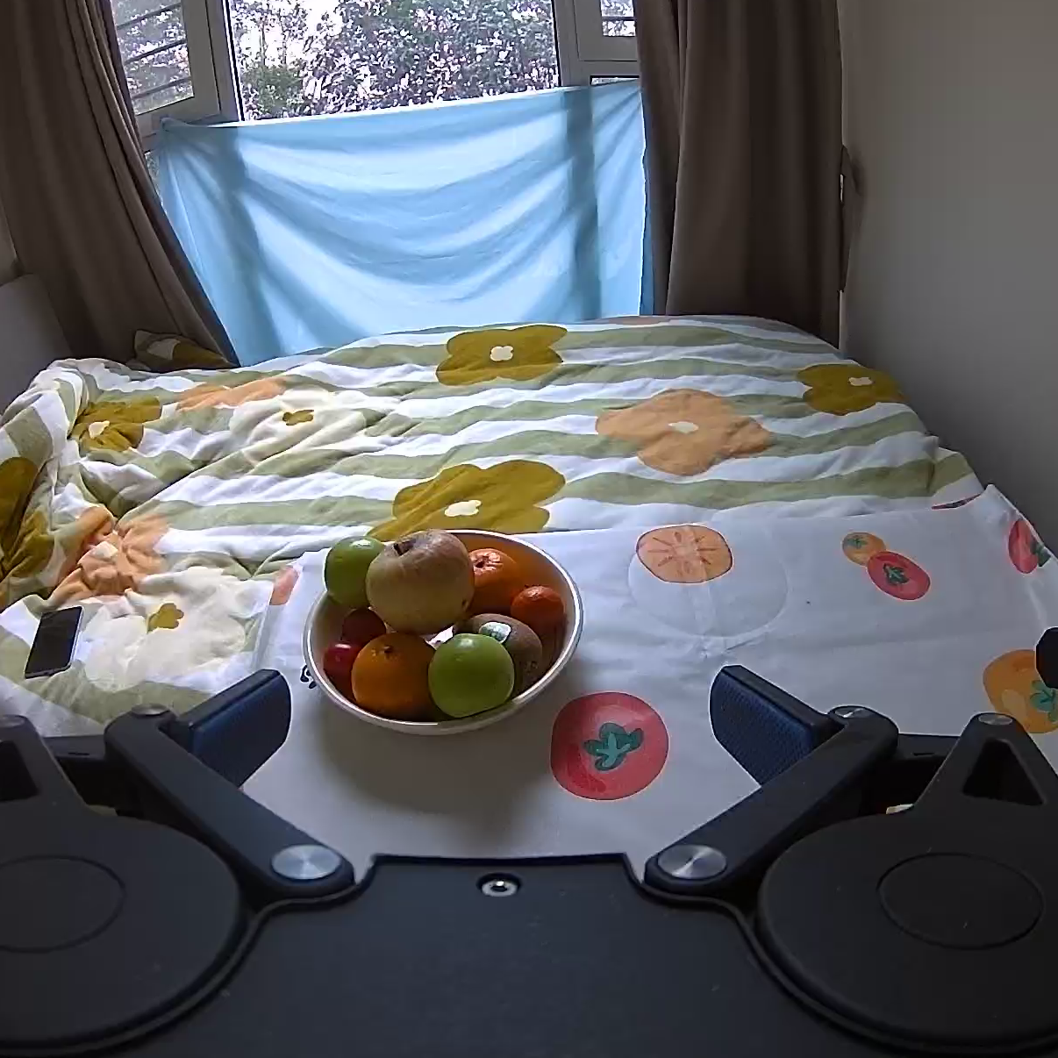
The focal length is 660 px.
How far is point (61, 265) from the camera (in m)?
1.39
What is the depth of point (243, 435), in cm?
116.3
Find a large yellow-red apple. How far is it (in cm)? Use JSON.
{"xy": [419, 581], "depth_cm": 40.7}
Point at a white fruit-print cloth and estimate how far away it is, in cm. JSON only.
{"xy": [757, 611], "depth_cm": 47.7}
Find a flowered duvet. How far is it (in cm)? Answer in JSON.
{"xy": [511, 436], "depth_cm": 108.0}
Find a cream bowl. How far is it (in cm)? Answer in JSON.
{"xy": [564, 620], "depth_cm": 45.4}
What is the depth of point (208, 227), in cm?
152.4
